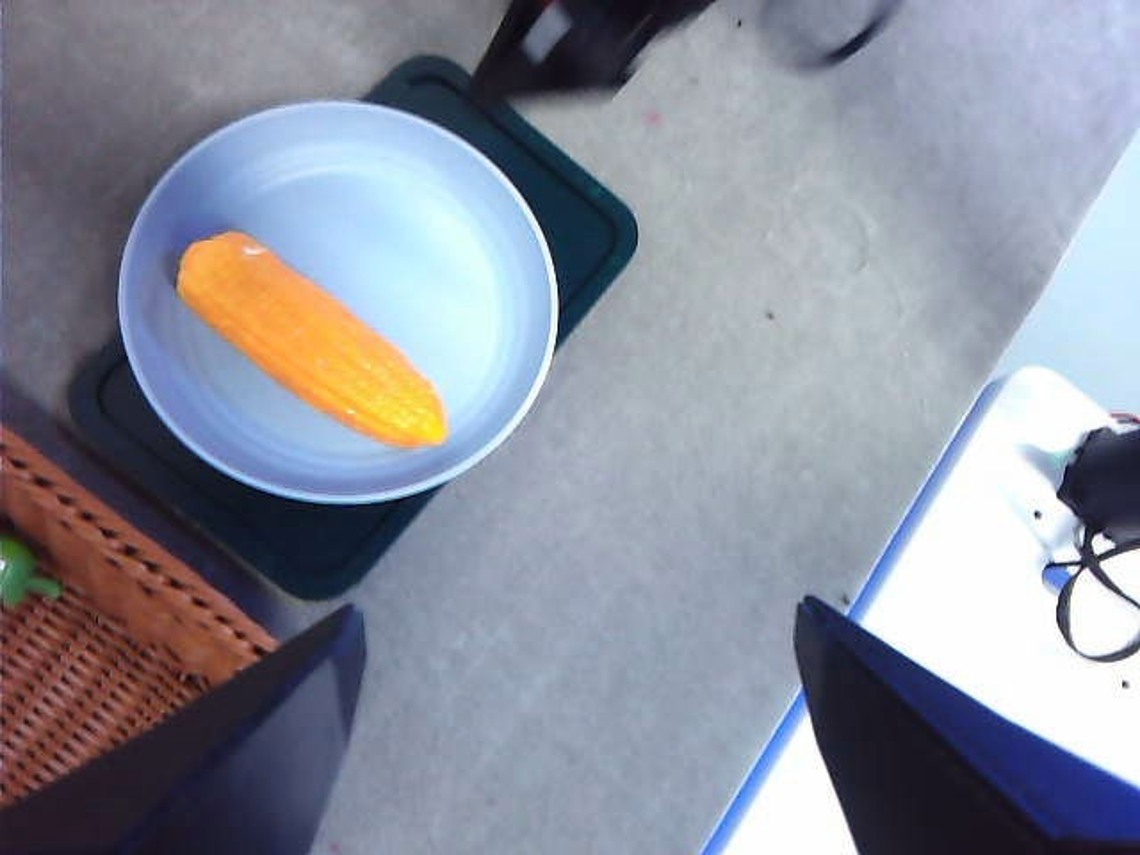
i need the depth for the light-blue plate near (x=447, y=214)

43.9 cm

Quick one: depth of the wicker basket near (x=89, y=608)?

35.8 cm

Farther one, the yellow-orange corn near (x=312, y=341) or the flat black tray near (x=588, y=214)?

the flat black tray

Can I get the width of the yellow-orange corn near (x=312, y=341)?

4.6 cm

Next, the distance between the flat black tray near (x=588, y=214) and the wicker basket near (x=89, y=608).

31.4 cm

